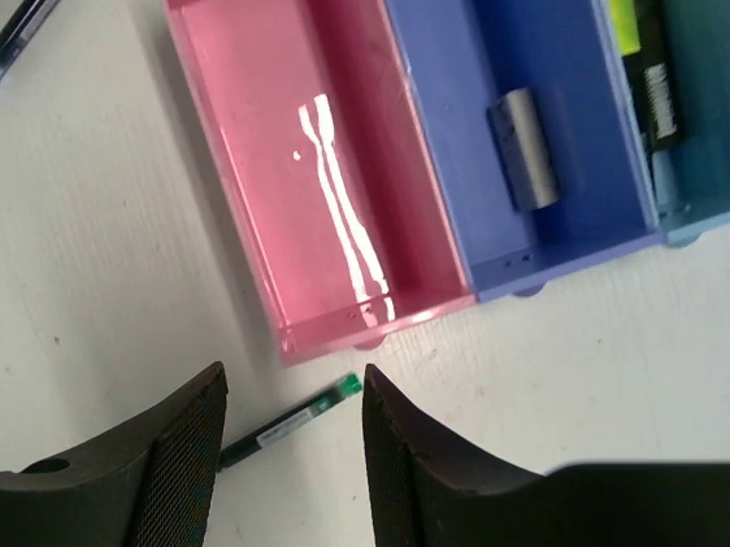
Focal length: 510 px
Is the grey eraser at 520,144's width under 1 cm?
No
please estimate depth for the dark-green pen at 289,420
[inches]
9.9 in
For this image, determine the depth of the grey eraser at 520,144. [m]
0.233 m
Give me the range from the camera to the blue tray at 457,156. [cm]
24.9 cm
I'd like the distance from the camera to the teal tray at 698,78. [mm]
231 mm
